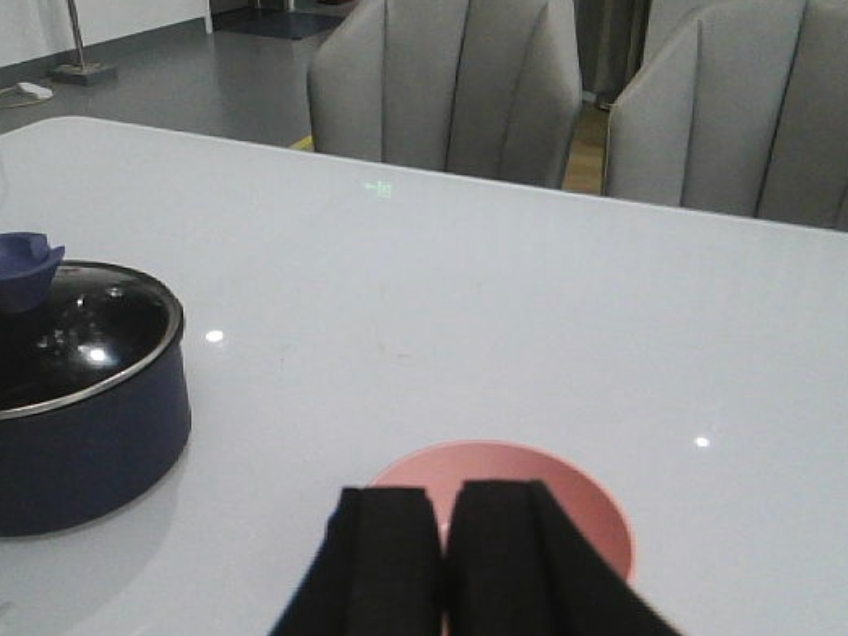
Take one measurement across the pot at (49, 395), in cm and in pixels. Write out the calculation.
Physical size: about 15.2 cm
Edge pixels: (50, 250), (50, 531)
Apparent size = 531 - 250 = 281 px
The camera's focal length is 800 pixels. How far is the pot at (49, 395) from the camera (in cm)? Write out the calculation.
Distance = focal length * physical size / apparent size = 800 * 15.2 / 281 = 43.3 cm
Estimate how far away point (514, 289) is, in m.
0.70
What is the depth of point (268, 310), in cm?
66.0
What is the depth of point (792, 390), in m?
0.58
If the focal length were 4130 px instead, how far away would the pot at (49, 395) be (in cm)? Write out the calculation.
Distance = focal length * physical size / apparent size = 4130 * 15.2 / 281 = 223.4 cm
